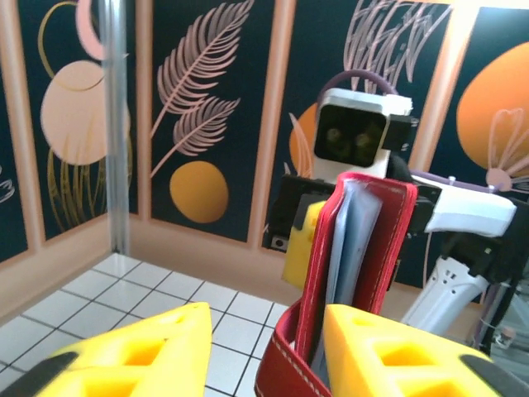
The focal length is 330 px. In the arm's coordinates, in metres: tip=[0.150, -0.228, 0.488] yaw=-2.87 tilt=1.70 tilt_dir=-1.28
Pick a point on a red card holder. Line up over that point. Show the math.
Red card holder: pixel (397, 196)
Going straight down, the gripper lands: below the image
Error right in the image ≈ 0.044 m
Error up in the image ≈ 0.036 m
Image right, in the arm's axes = (cos(yaw), sin(yaw)) = (cos(-2.87), sin(-2.87)) = (-0.963, -0.268)
Image up, in the arm's axes = (-sin(yaw), cos(yaw)) = (0.268, -0.963)
Move = error right × image right + error up × image up = 0.044 × (-0.963, -0.268) + 0.036 × (0.268, -0.963) = (-0.033, -0.046) m
Goal = tip + move = (0.150, -0.228) + (-0.033, -0.046) = (0.117, -0.274) m
Length of the move = √((-0.033)² + (-0.046)²) = 0.057 m
Lined up before moving (within 0.02 m)? 0.057 ≥ 0.02, so no
